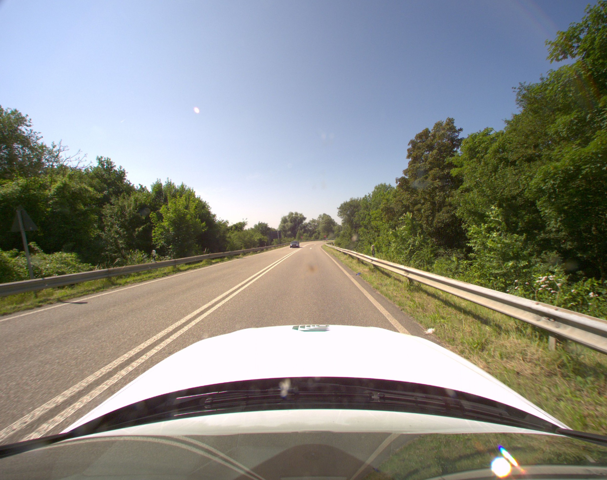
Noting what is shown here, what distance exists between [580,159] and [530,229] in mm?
3816

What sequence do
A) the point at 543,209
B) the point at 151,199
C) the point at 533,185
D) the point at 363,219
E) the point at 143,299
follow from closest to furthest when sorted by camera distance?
the point at 143,299 < the point at 533,185 < the point at 543,209 < the point at 151,199 < the point at 363,219

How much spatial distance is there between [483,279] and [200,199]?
1177 inches

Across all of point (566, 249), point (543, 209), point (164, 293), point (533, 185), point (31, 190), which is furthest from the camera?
point (31, 190)

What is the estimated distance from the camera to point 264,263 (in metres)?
15.5

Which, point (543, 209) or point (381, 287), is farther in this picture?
point (543, 209)

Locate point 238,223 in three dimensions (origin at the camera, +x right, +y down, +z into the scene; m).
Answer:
(-14.84, -3.12, 49.03)

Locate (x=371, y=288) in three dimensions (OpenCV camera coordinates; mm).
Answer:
(2005, 1527, 7122)

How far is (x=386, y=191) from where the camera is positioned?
5861 cm

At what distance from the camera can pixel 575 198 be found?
815 cm

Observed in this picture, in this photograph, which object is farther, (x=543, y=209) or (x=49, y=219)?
(x=49, y=219)

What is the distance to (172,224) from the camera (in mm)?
20044

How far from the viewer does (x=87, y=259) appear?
1386 centimetres

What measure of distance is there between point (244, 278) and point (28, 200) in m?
14.4

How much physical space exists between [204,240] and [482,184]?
2701 centimetres

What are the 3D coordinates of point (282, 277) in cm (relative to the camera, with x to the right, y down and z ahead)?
(-104, 158, 938)

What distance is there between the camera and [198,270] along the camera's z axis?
494 inches

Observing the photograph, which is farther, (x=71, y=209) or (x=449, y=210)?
(x=449, y=210)

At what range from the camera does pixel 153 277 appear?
10023 millimetres

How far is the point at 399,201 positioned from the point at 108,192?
113ft

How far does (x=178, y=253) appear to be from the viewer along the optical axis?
1952cm

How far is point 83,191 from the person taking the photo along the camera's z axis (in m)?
14.7

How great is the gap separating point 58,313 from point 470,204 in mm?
15457
